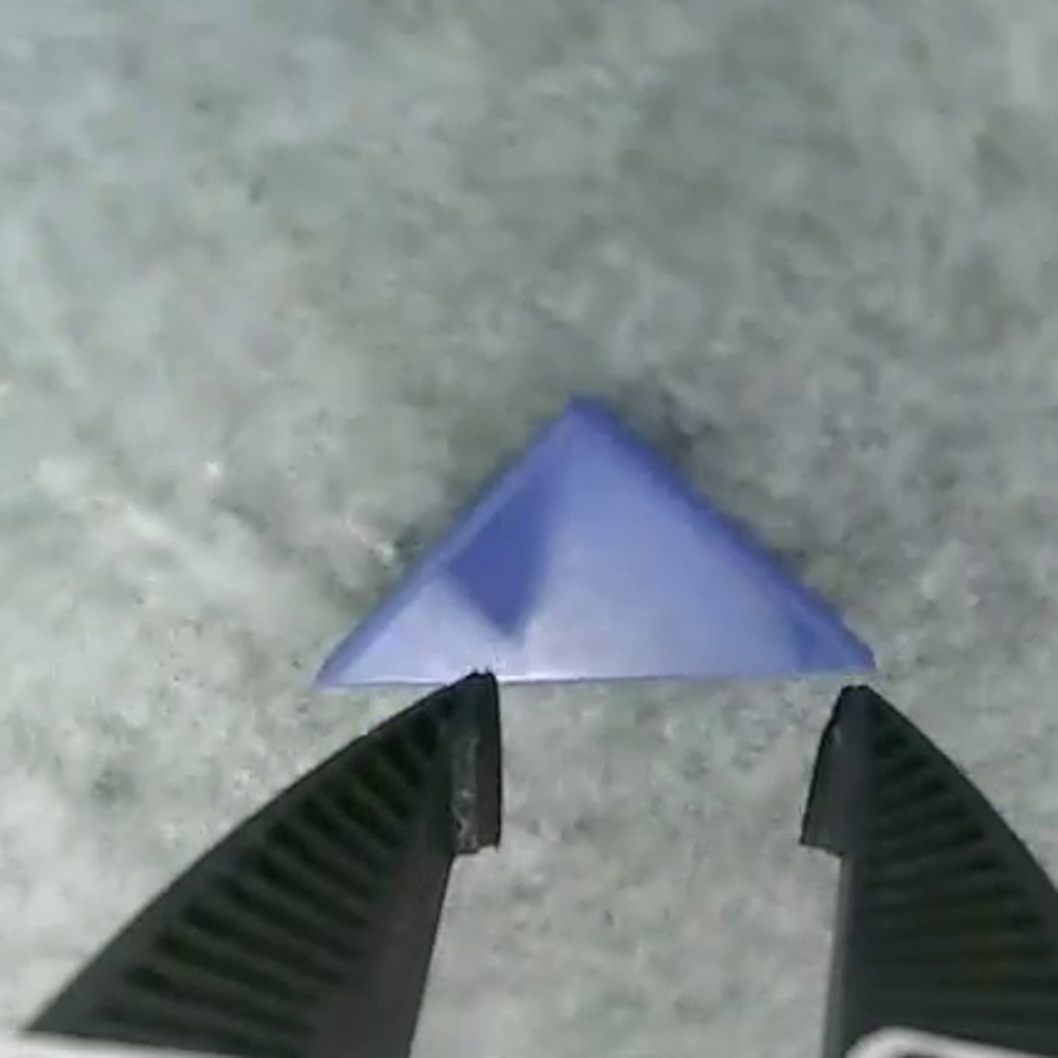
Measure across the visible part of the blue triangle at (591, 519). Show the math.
Physical size ≈ 3.4 cm
Opposite edges: (589, 400), (594, 679)
Apparent size = sqrt((594 - 589)^2 + (679 - 400)^2) = 279 px
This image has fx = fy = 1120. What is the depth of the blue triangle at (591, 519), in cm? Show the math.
Depth = focal length * physical size / apparent size = 1120 * 3.4 / 279 = 13.6 cm
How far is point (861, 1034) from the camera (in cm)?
7.9
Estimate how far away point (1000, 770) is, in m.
0.145
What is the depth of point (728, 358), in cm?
12.4
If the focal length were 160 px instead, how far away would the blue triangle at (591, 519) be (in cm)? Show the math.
Depth = focal length * physical size / apparent size = 160 * 3.4 / 279 = 1.9 cm
